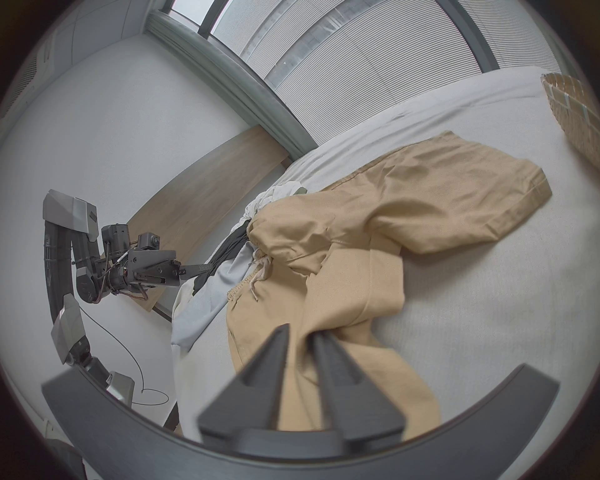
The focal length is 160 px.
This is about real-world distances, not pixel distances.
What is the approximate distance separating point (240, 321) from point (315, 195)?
245 mm

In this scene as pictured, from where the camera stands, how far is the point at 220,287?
1.203ft

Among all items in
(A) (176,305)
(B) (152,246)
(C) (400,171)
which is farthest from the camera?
(A) (176,305)

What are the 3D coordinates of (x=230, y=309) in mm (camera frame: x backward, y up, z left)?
(-257, -121, 121)

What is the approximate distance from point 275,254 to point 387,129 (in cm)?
49.8

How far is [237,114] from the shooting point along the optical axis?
114.2 cm

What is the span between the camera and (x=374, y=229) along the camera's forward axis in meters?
0.116

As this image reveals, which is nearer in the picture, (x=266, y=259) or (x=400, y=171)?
(x=400, y=171)

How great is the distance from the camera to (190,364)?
23.9cm

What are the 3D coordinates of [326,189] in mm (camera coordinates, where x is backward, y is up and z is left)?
(-357, 117, -62)

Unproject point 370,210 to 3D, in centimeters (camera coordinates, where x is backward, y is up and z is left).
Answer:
(-11.7, 2.3, -5.5)

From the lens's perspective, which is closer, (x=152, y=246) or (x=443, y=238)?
(x=443, y=238)

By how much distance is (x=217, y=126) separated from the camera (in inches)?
39.98

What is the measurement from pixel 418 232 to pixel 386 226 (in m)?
0.025

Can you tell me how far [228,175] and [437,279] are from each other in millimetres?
1148

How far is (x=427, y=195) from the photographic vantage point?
151 millimetres

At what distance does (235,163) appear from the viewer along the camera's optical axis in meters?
1.016

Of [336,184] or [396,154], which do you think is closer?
[396,154]

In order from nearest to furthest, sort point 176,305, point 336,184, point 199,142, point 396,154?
point 396,154
point 336,184
point 176,305
point 199,142

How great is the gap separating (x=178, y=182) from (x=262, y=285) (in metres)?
0.940

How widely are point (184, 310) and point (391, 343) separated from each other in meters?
0.496

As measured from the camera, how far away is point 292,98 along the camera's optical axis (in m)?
1.008

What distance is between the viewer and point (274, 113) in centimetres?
103.2
